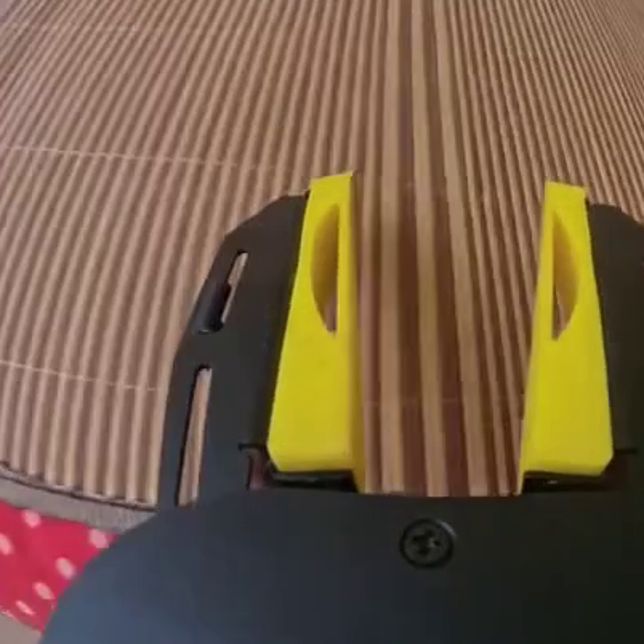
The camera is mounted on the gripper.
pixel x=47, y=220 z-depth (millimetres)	232
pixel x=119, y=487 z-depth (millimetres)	200
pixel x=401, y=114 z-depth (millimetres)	271
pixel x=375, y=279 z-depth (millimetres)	237
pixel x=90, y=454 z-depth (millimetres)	203
